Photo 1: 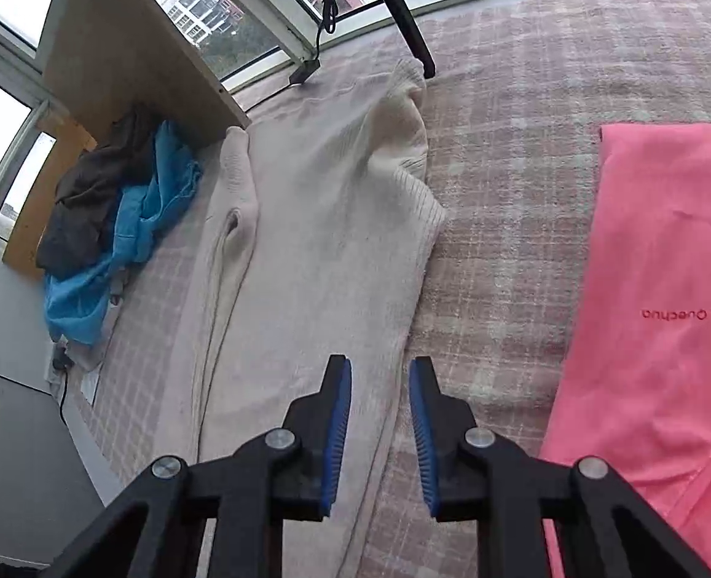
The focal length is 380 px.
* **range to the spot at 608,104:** 0.215 metres
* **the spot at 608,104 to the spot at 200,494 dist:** 0.323 metres
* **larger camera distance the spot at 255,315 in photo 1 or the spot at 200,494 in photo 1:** The spot at 255,315 in photo 1
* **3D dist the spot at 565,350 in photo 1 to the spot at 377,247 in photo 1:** 0.157 metres
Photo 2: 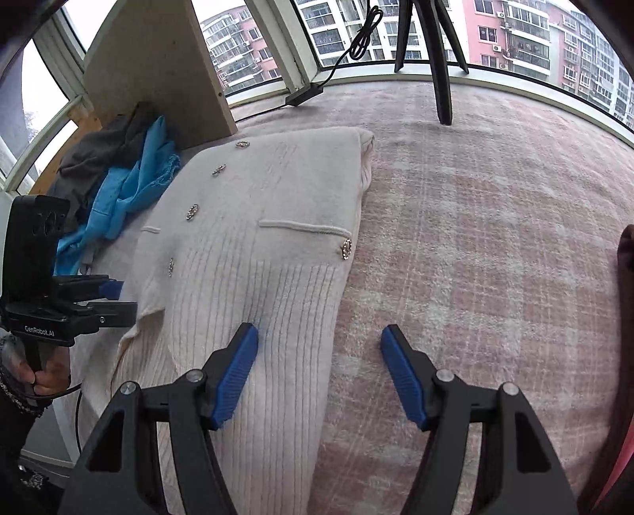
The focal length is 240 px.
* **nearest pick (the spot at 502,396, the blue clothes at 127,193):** The spot at 502,396
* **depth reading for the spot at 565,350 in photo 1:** 0.191 metres
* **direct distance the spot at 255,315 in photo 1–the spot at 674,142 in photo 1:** 0.334 metres
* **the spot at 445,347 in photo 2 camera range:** 0.122 metres
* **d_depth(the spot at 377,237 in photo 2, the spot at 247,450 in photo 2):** 0.074 metres
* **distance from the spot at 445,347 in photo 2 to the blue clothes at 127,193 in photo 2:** 0.468 metres
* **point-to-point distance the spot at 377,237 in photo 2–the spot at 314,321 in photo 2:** 0.080 metres
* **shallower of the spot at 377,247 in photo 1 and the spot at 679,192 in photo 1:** The spot at 679,192 in photo 1
